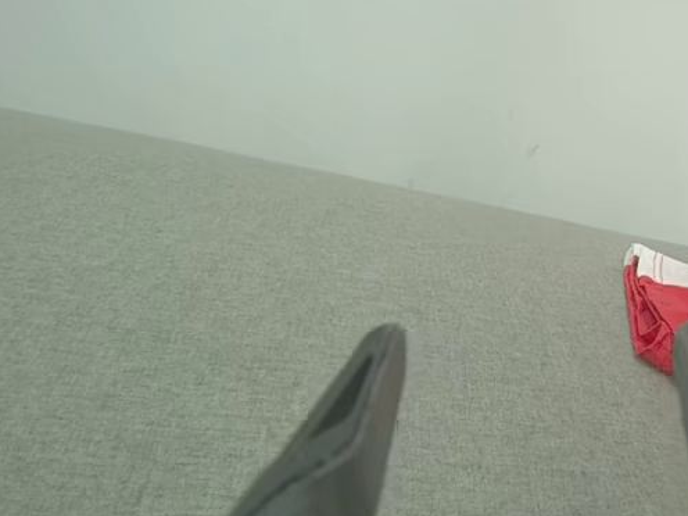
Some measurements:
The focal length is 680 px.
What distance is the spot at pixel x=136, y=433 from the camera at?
0.239 m
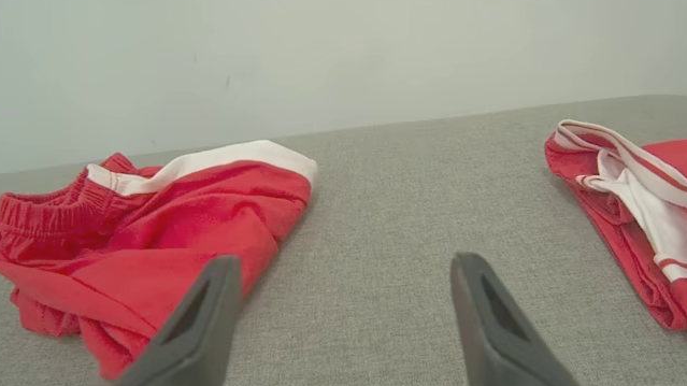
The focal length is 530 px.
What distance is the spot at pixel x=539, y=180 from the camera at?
0.356 m
